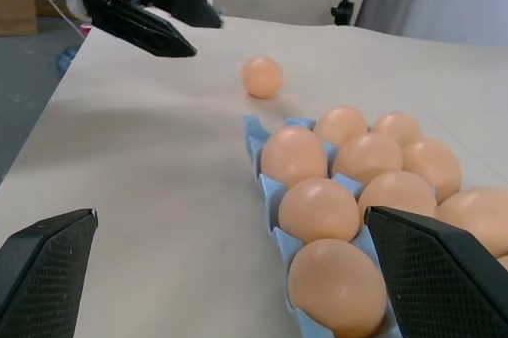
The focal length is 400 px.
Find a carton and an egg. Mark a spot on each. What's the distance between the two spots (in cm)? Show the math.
Carton: at (270, 200), depth: about 22.8 cm
Egg: at (262, 76), depth: about 40.5 cm
Offset across the image: about 12.2 cm
Depth offset = 40.5 - 22.8 = 17.7 cm
Straight-line distance = sqrt(offset across the image^2 + depth offset^2) = sqrt(12.2^2 + 17.7^2) = 21.5 cm
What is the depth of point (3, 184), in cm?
26.0
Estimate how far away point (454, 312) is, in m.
0.07
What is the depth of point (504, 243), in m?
0.22
